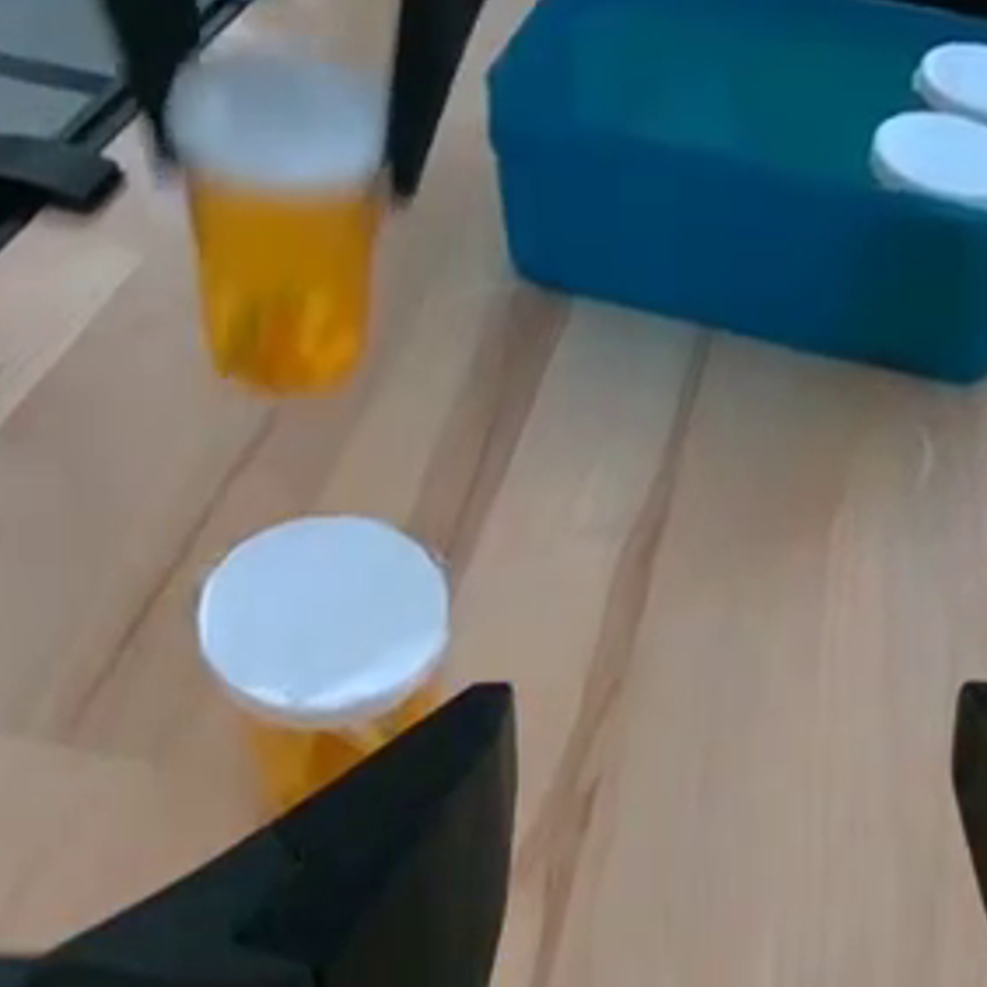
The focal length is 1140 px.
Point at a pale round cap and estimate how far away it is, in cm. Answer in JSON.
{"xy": [981, 82], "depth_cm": 36.1}
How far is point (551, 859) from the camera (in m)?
0.250
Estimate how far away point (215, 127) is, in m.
0.225
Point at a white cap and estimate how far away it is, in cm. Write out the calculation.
Location: (327, 593)
Opposite edges: (197, 621), (446, 621)
Apparent size = 446 − 197 = 249 px
Real size ≈ 4.4 cm
Depth = focal length × real size ÷ apparent size = 1140 × 4.4 ÷ 249 = 20.1 cm
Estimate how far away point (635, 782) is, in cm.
26.4
